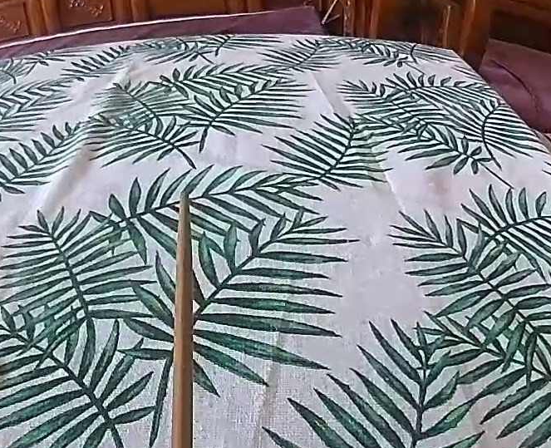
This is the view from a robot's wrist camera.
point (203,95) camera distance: 41 centimeters
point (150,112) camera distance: 38 centimeters
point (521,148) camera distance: 37 centimeters
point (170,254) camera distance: 24 centimeters
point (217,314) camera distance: 21 centimeters
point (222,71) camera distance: 46 centimeters
